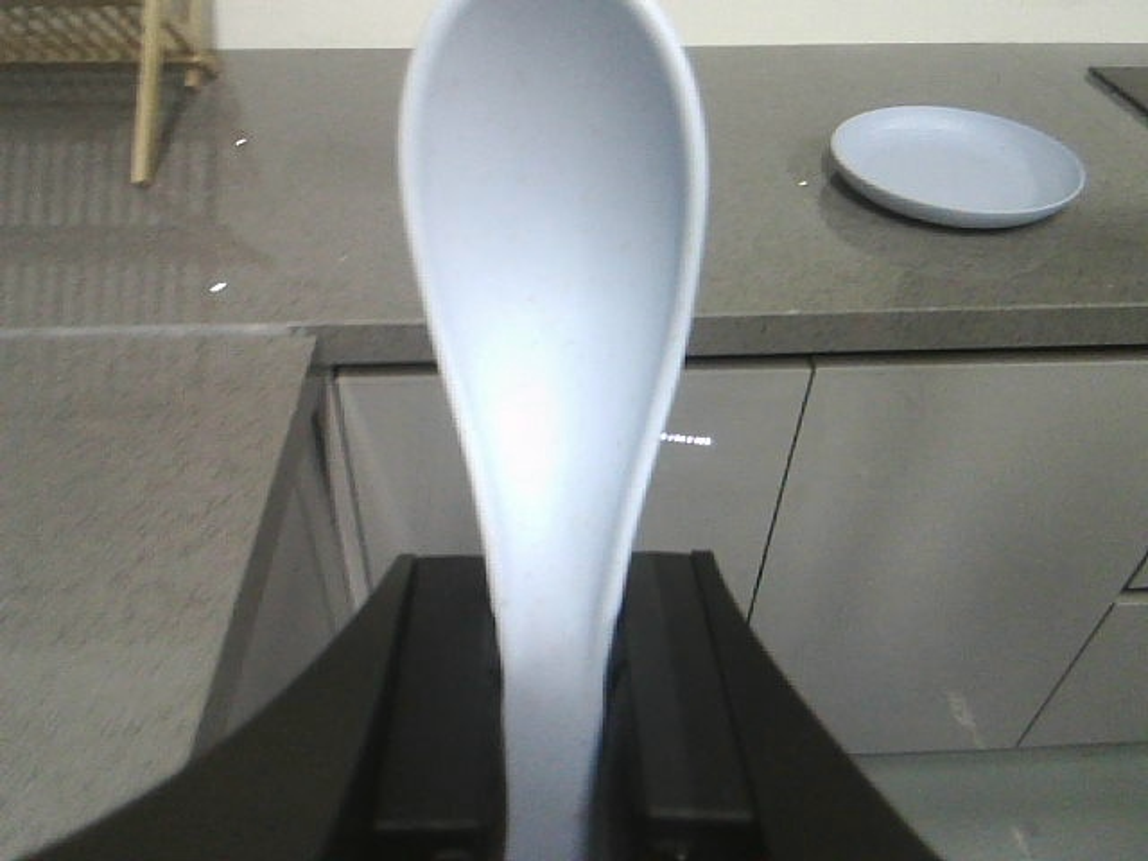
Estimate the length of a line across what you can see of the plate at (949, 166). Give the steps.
Real span ≈ 22.1 cm
Endpoints: (832, 147), (1081, 188)
Span in the image = √((1081 - 832)² + (188 - 147)²) = 252 px
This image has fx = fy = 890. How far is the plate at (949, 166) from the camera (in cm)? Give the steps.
Distance = focal length · real span / span in the image = 890 · 22.1 / 252 = 78.1 cm
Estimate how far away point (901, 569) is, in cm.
91.6
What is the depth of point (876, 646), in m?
1.003
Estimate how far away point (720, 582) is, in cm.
10.8
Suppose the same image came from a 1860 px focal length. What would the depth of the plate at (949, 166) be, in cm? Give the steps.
Distance = focal length · real span / span in the image = 1860 · 22.1 / 252 = 163.1 cm
